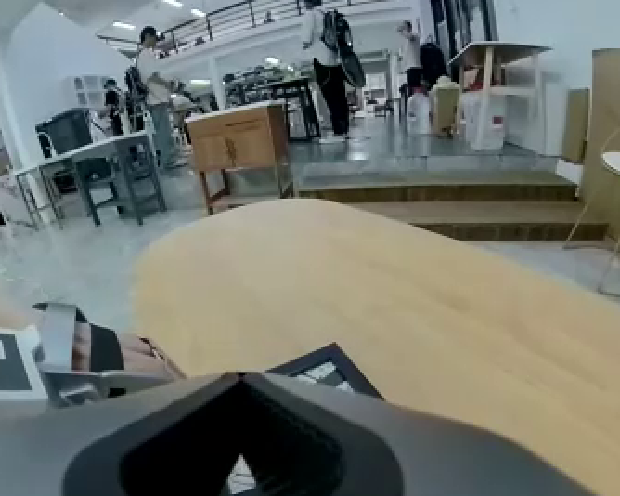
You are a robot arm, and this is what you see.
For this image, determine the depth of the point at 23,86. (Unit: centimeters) 205.3 centimeters.
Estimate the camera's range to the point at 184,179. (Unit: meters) 2.260 meters.
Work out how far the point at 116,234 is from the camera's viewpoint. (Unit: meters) 1.974 meters.
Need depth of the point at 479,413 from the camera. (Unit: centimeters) 21.0 centimeters.
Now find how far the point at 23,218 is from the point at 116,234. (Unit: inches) 78.8 inches.
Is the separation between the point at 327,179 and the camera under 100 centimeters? No.
